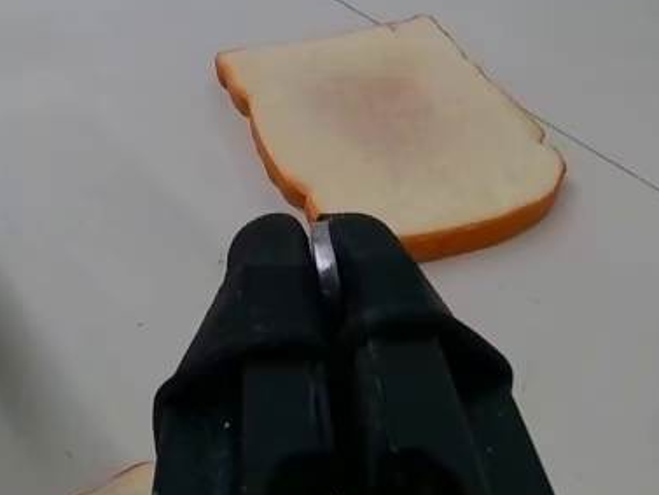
Weighing the spot at pixel [387, 266] against the spot at pixel [177, 130] for camera distance, the nearer is the spot at pixel [387, 266].
The spot at pixel [319, 140] appears at a camera distance of 258 millimeters.
The straight-line distance between the spot at pixel [177, 130] and the spot at pixel [291, 210] is 68 millimeters.
The camera sees the spot at pixel [291, 210] at a depth of 246 millimeters.
The camera is separated from the spot at pixel [34, 231] by 234 millimeters.
The real-world distance between the spot at pixel [123, 76] and the spot at pixel [34, 231] is approximately 101 millimeters.
Measured from the camera, the spot at pixel [109, 408] is 190 millimeters away.
Relative to the camera, the spot at pixel [123, 76] sits at a depth of 303 millimeters.
